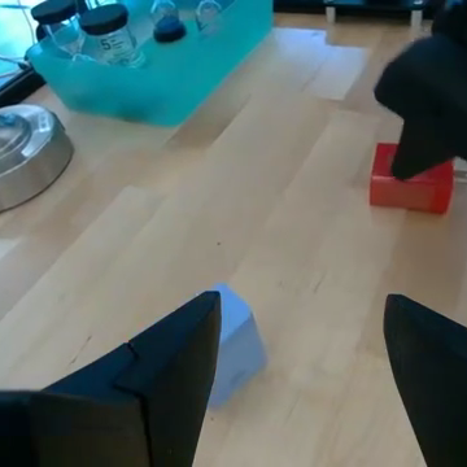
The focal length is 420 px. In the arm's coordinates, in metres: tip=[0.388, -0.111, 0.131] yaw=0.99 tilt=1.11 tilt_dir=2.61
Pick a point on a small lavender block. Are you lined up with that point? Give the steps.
Small lavender block: at (234, 340)
Going straight down, the gripper lands at: (309, 465)
Error right in the picture ≈ -0.033 m
Error up in the picture ≈ 0.043 m
Picture right, in the arm's axes = (cos(yaw), sin(yaw)) = (cos(0.99), sin(0.99)) = (0.549, 0.836)
Picture up, in the arm's axes = (-sin(yaw), cos(yaw)) = (-0.836, 0.549)
Move = error right * picture right + error up * picture up = -0.033 * (0.549, 0.836) + 0.043 * (-0.836, 0.549) = (-0.054, -0.004) m
New position = tip + move = (0.388, -0.111) + (-0.054, -0.004) = (0.334, -0.115) m
Distance to move = sqrt((-0.054)^2 + (-0.004)^2) = 0.054 m
Lined up (within 0.02 m)? 0.054 >= 0.02, so no
